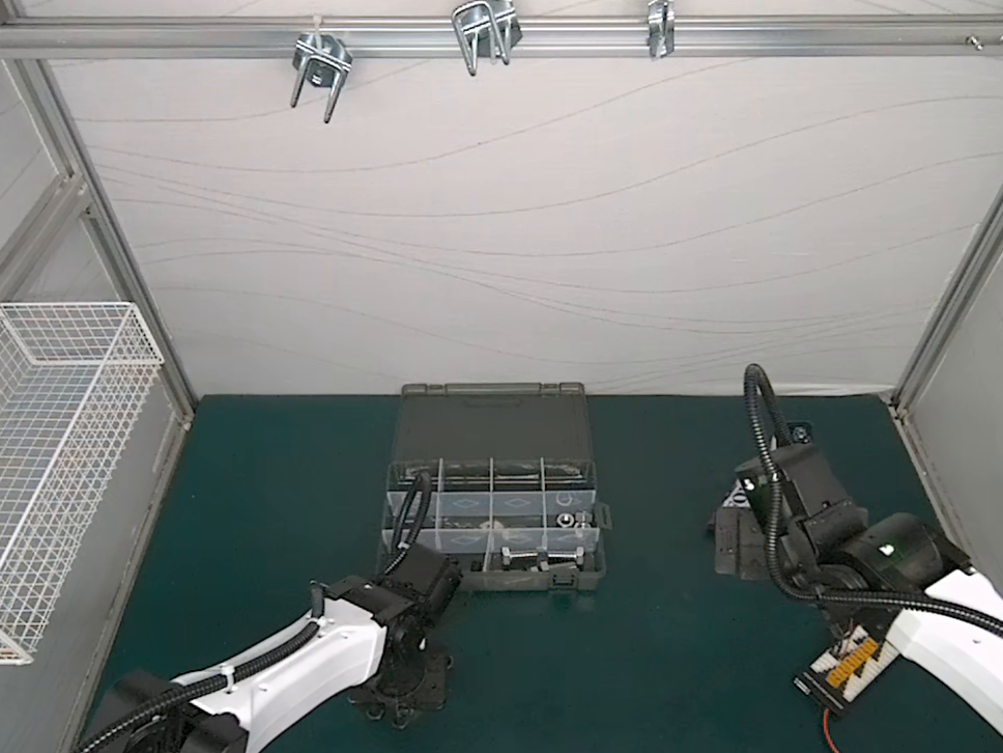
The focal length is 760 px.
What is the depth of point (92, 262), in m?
1.02
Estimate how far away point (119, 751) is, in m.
0.45
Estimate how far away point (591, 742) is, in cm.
89.3
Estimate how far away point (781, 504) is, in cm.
58.6
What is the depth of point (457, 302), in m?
1.13
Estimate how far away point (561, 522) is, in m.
1.08
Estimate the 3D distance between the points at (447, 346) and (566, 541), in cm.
37.7
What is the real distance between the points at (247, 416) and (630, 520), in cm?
64.3
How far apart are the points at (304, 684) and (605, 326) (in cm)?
79.9
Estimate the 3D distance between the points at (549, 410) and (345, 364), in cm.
34.0
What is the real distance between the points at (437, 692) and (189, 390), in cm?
73.8
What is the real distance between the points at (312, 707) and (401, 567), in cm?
19.8
